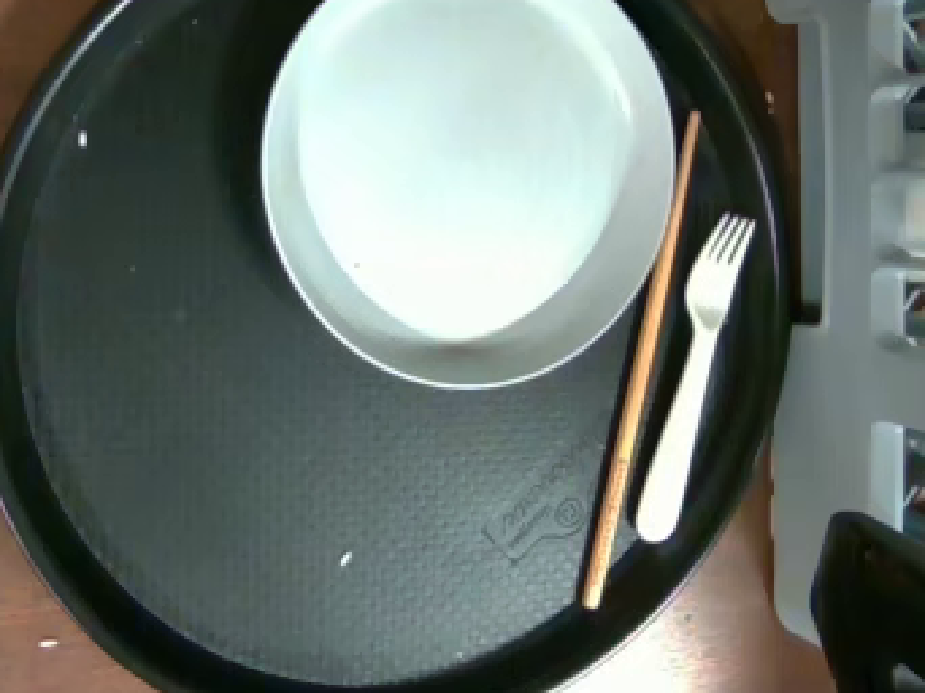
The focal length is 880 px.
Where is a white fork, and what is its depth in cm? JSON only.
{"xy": [715, 266], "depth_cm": 42.1}
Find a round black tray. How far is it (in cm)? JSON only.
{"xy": [301, 521], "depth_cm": 37.0}
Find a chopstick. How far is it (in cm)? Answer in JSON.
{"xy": [693, 131], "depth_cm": 41.4}
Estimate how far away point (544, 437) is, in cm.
40.6
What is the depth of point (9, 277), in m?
0.321
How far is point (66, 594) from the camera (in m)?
0.324
